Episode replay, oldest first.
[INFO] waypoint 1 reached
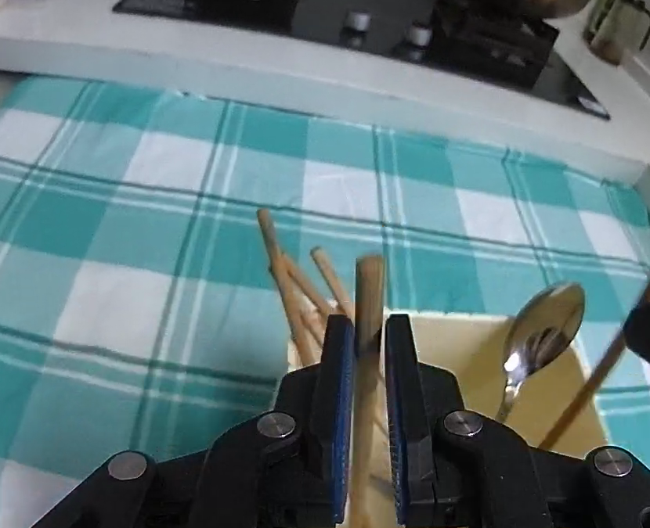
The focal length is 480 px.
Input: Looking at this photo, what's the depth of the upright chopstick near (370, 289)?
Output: The upright chopstick near (370, 289) sits about 10.1cm away.
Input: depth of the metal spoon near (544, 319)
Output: The metal spoon near (544, 319) sits about 22.8cm away.
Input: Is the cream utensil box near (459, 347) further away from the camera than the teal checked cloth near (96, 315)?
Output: No.
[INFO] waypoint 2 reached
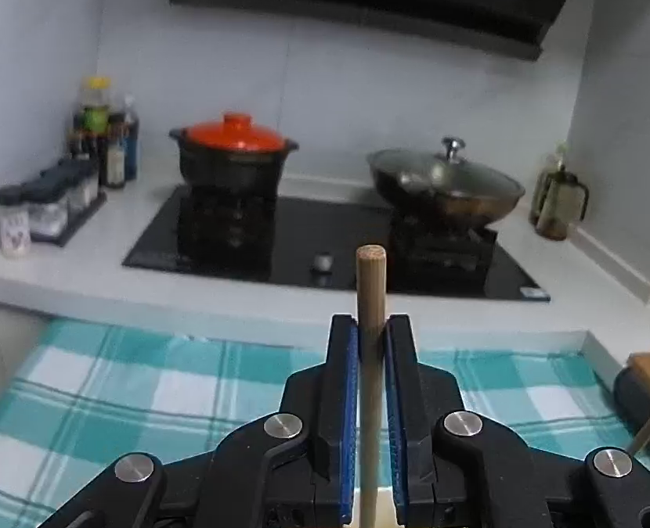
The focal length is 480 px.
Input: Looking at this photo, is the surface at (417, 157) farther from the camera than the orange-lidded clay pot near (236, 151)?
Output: Yes.
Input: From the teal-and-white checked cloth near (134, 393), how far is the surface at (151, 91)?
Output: About 76.8cm.
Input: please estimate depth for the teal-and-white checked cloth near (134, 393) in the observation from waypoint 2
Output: That's 55.4cm.
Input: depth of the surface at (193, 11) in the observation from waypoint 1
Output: Roughly 53.9cm from the viewpoint.
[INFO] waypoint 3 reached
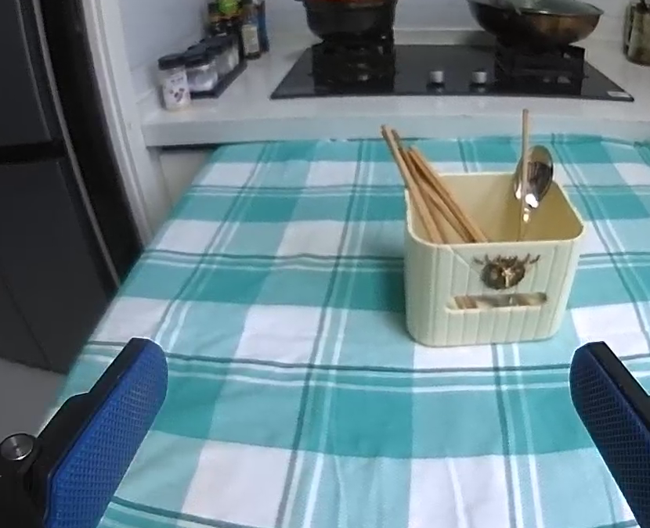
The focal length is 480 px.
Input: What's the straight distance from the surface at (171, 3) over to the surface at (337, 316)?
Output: Roughly 81.9cm in a straight line.
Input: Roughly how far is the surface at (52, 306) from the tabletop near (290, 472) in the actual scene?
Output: 104.9cm or so.
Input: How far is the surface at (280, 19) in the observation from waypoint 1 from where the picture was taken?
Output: Approximately 57.0cm.
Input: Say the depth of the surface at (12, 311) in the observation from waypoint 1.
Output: It's roughly 30.4cm from the lens.
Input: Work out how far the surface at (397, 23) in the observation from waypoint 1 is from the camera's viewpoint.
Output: 65.5cm from the camera.
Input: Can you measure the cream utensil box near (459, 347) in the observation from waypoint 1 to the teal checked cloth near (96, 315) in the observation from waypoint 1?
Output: About 24.7cm, straight-line.
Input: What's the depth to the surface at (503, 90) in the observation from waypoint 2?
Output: Depth: 109.3cm.
